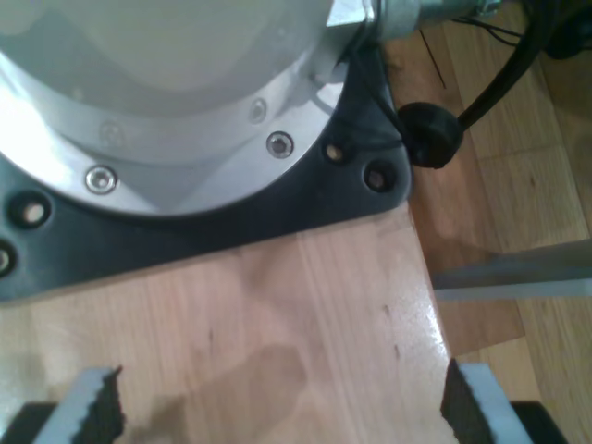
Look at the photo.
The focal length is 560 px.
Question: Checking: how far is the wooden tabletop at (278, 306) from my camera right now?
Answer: 18.8 cm.

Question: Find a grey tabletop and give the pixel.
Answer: I don't see a grey tabletop.

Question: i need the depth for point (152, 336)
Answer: 17.8 cm.

